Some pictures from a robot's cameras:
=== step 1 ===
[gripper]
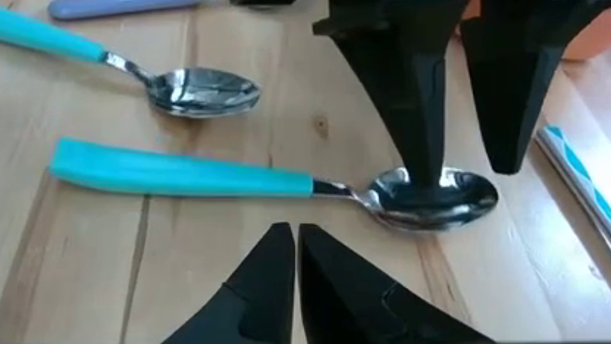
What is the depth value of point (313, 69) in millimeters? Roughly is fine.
282 millimeters
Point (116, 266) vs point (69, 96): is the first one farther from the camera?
no
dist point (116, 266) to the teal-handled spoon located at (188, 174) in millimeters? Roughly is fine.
47 millimeters
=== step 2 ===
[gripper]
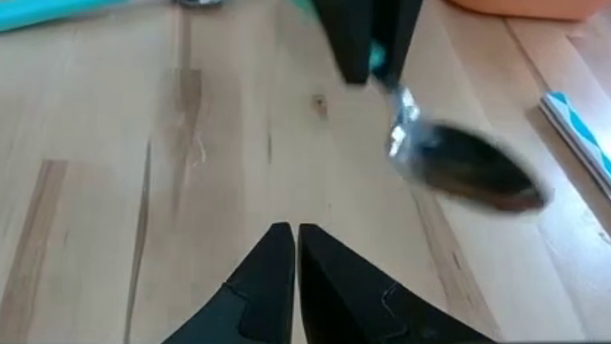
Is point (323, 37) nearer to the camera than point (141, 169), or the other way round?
point (141, 169)
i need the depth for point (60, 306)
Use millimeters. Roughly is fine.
160 millimeters
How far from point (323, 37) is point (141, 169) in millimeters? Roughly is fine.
141 millimeters
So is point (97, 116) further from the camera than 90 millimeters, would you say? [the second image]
yes
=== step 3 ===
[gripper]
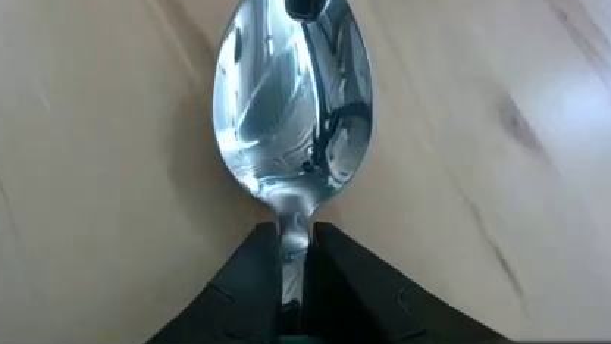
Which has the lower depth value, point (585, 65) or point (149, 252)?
point (149, 252)
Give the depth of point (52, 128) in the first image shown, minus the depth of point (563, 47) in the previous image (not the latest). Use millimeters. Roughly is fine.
-117 millimeters
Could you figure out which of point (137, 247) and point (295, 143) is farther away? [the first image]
point (295, 143)
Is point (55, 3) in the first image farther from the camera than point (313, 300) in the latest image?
yes
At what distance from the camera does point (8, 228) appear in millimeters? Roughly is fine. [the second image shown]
173 millimeters
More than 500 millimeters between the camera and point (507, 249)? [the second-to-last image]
no
